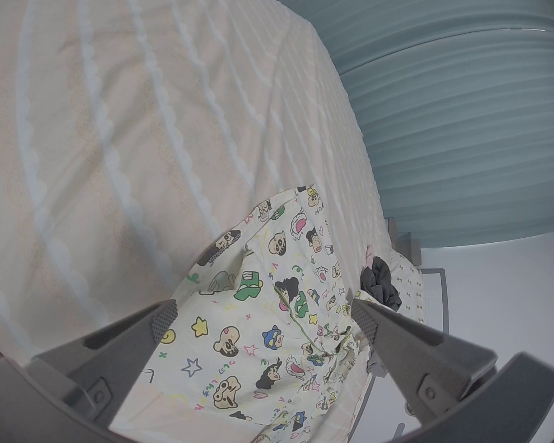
> Can you tell how far point x=192, y=62 is from the camera (inches)?
7.6 inches.
> Estimate depth: point x=353, y=192. Give it in inches.
27.5 inches.
> Which is farther away in this picture, point x=311, y=377 or point x=217, y=115?
Point x=311, y=377.
